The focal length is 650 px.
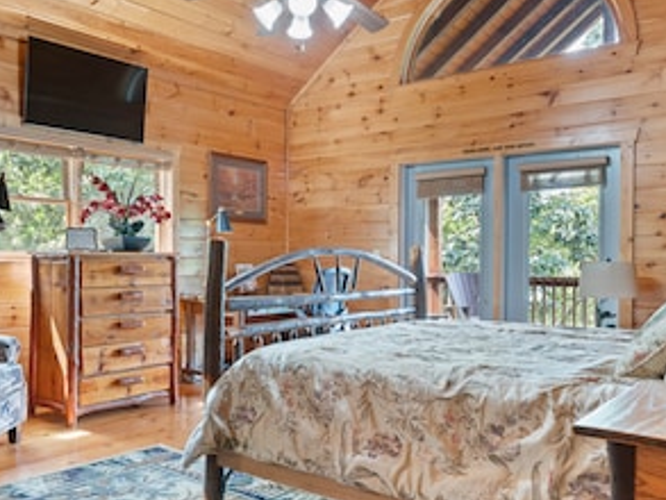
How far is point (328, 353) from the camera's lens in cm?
236

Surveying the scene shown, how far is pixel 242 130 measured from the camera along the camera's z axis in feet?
19.6

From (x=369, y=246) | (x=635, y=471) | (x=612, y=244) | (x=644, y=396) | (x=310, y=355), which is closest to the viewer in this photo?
(x=635, y=471)

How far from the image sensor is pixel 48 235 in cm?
449

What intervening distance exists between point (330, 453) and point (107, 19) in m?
3.67

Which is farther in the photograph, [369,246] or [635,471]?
[369,246]

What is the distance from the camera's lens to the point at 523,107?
5184 mm

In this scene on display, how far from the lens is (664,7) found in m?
4.72

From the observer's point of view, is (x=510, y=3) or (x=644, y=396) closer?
(x=644, y=396)

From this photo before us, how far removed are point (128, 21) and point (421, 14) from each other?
2.44 meters

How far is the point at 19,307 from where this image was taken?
13.9 feet

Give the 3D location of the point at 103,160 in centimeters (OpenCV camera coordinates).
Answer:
(-179, -70, 486)

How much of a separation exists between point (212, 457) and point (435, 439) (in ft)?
3.17

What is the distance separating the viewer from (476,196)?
5.46 m

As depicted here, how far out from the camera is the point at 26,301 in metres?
4.28

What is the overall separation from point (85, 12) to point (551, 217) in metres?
3.68

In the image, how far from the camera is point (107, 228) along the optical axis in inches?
187

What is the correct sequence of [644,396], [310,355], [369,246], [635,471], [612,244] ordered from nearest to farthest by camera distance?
[635,471]
[644,396]
[310,355]
[612,244]
[369,246]

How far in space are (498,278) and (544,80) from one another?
1494mm

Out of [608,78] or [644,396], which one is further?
[608,78]

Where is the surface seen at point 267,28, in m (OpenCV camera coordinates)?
(-0.37, -1.18, 3.48)

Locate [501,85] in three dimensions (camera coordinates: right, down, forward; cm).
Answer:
(124, -125, 529)

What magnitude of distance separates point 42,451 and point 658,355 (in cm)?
294
